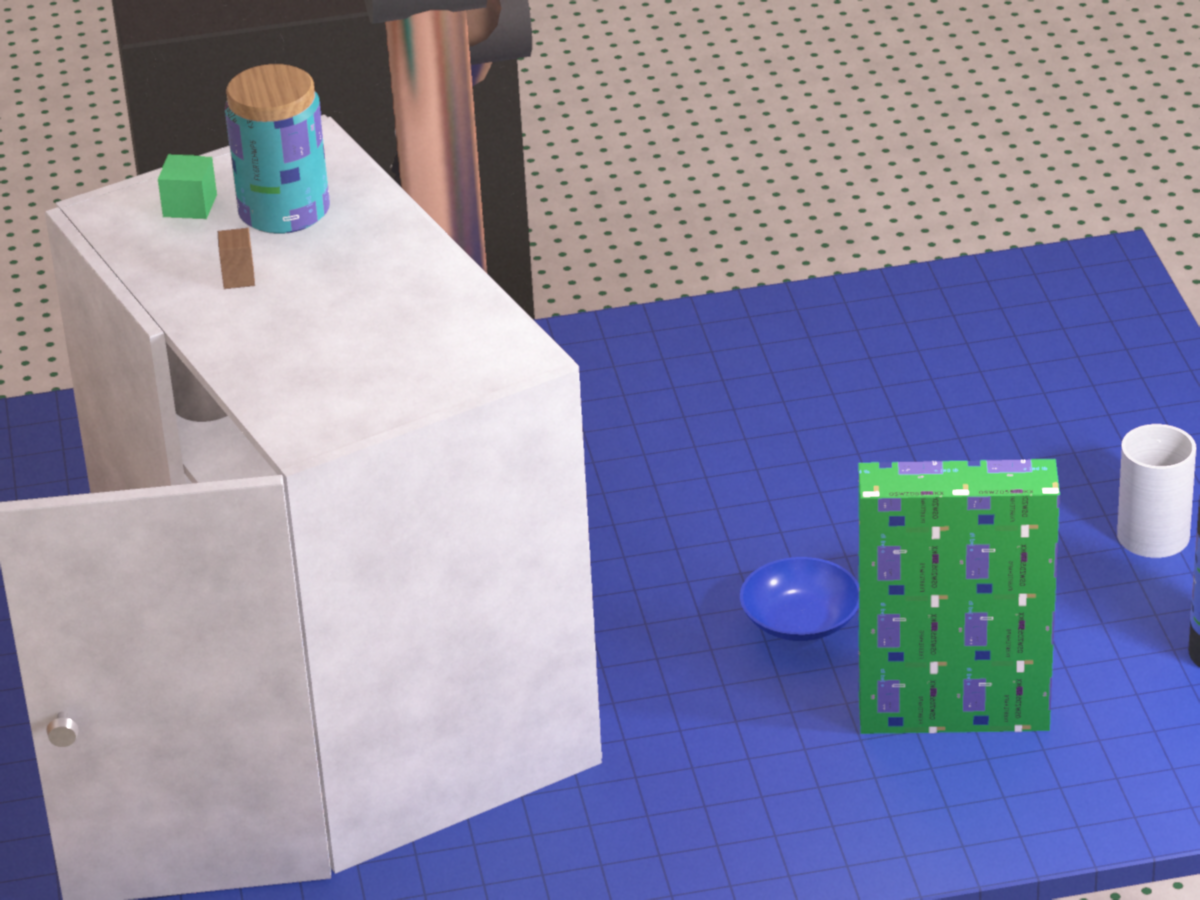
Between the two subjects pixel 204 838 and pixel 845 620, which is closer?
pixel 204 838

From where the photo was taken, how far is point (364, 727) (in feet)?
10.618

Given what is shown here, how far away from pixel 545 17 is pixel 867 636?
2.908 metres

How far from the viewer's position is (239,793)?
3232 millimetres

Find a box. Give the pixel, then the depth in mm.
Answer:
[956, 595], 3328 mm

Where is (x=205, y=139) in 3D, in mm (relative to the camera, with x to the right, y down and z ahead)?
(-529, -416, 4832)

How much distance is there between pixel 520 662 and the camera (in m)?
3.294

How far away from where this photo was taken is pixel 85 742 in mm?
3178

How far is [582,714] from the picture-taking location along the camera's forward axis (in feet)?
11.060

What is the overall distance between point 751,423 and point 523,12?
538 mm

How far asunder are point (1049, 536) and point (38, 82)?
122.64 inches

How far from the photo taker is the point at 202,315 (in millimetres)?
3235

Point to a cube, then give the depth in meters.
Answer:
(187, 186), 3.341 meters

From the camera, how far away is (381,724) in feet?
10.647

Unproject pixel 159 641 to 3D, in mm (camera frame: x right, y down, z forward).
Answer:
(-381, 166, 3118)

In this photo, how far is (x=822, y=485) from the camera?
3.746 meters

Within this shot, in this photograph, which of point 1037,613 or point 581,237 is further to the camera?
point 581,237

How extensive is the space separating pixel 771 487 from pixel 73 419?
766mm
